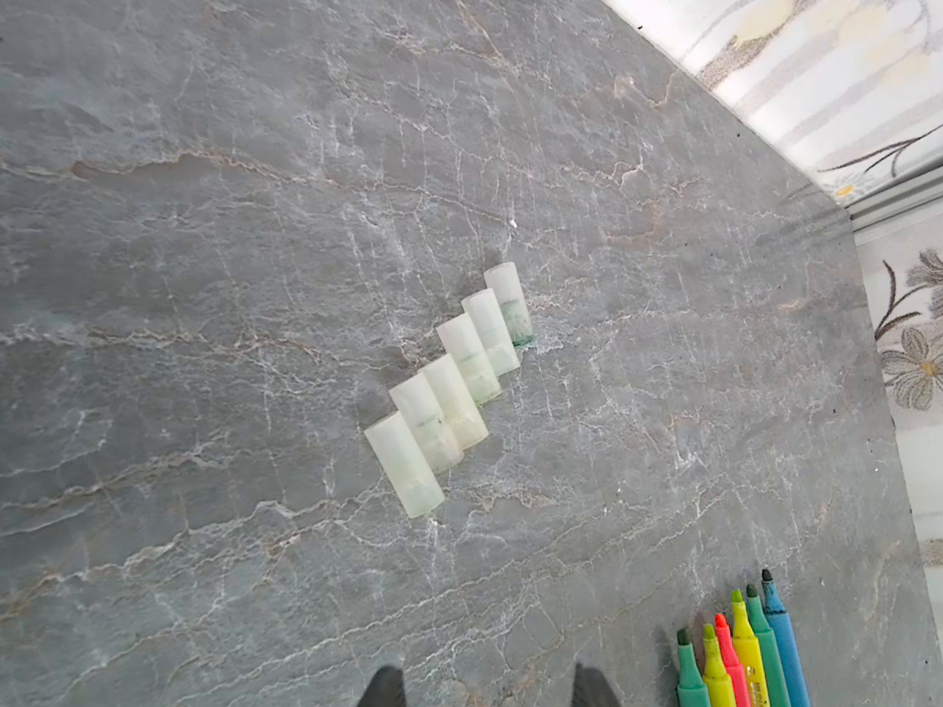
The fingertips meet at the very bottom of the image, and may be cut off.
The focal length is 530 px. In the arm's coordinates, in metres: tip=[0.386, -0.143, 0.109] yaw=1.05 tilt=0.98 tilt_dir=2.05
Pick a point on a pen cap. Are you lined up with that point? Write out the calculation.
Pen cap: at (389, 436)
Where the gripper would land if lowered straight down: (291, 640)
Offset right in the picture ~ 0.024 m
Offset up in the picture ~ 0.063 m
Picture right, in the arm's axes = (cos(yaw), sin(yaw)) = (cos(1.05), sin(1.05)) = (0.498, 0.867)
Picture up, in the arm's axes = (-sin(yaw), cos(yaw)) = (-0.867, 0.498)
Move = offset right * picture right + offset up * picture up = 0.024 * (0.498, 0.867) + 0.063 * (-0.867, 0.498) = (-0.043, 0.052) m
New position = tip + move = (0.386, -0.143) + (-0.043, 0.052) = (0.343, -0.091) m
Distance to move = sqrt((-0.043)**2 + 0.052**2) = 0.067 m
Lined up (within 0.02 m)? 0.067 >= 0.02, so no
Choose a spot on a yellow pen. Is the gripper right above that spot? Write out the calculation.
Yellow pen: at (745, 642)
Where the gripper would land if lowered straight down: (291, 640)
Offset right in the picture ~ 0.265 m
Offset up in the picture ~ -0.020 m
Picture right, in the arm's axes = (cos(yaw), sin(yaw)) = (cos(1.05), sin(1.05)) = (0.498, 0.867)
Picture up, in the arm's axes = (-sin(yaw), cos(yaw)) = (-0.867, 0.498)
Move = offset right * picture right + offset up * picture up = 0.265 * (0.498, 0.867) + (-0.020) * (-0.867, 0.498) = (0.149, 0.220) m
New position = tip + move = (0.386, -0.143) + (0.149, 0.220) = (0.535, 0.077) m
Distance to move = sqrt(0.149**2 + 0.220**2) = 0.266 m
Lined up (within 0.02 m)? 0.266 >= 0.02, so no
